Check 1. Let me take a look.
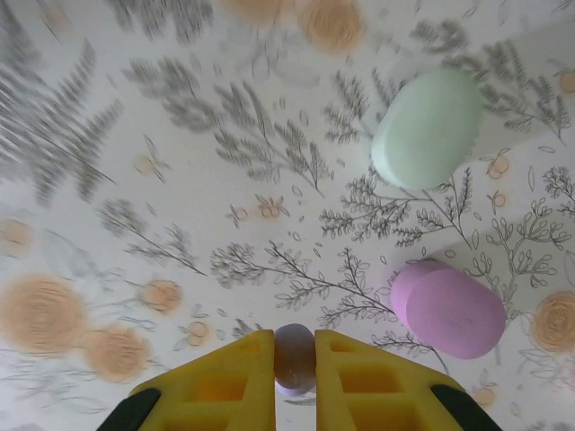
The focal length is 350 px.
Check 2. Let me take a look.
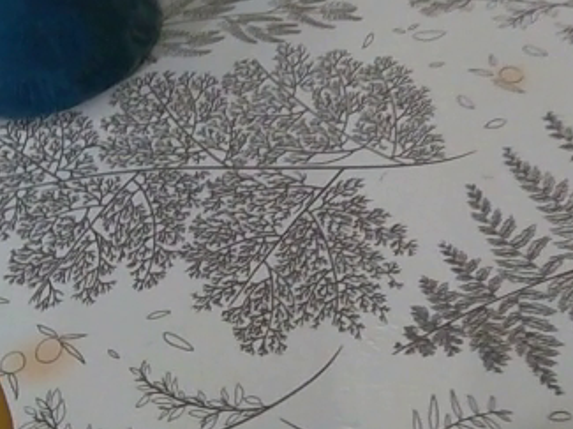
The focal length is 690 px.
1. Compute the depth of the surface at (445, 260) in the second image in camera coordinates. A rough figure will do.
186 mm
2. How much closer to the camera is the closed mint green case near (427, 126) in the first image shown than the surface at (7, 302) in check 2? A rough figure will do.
35 mm
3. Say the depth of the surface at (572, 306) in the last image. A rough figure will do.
175 mm
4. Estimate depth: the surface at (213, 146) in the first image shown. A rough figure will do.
172 mm
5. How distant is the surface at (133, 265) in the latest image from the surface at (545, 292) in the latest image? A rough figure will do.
111 mm
